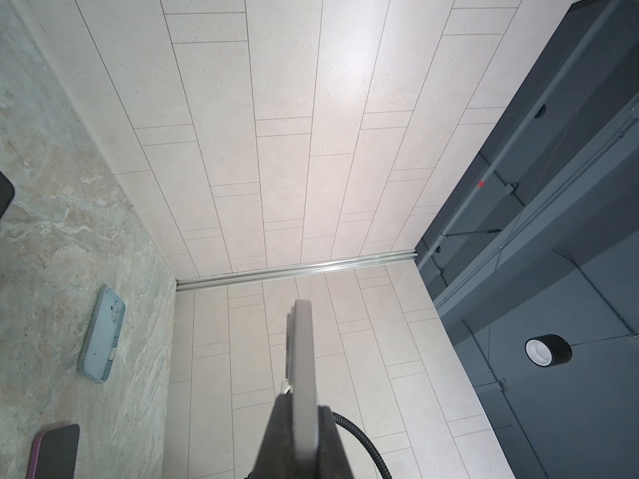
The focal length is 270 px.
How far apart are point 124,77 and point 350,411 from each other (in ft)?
3.062

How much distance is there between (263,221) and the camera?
0.818 metres

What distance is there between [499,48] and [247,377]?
981 millimetres

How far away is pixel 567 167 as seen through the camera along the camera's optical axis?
6.730 ft

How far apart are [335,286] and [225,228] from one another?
455 mm

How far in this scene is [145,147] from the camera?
1.842 feet

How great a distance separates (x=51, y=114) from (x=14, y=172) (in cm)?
13.7

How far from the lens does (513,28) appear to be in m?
0.575

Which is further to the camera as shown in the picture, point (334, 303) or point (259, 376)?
point (334, 303)

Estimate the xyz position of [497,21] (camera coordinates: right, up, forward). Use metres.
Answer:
(0.322, 0.374, 0.558)

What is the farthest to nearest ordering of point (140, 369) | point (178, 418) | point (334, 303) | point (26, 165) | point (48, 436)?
point (334, 303), point (178, 418), point (140, 369), point (26, 165), point (48, 436)

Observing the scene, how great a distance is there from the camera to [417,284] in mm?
1071

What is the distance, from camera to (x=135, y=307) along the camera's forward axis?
0.576 metres

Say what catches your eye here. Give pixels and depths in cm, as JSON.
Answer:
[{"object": "purple-edged phone", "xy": [54, 452], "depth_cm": 29.2}, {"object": "pale blue case", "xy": [102, 335], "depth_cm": 43.1}]

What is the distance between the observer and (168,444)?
67.3 cm

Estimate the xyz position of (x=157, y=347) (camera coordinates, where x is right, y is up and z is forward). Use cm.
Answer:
(-44.1, -27.5, 66.9)

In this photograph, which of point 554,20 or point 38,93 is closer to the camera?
point 38,93

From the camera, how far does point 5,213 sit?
0.289 metres
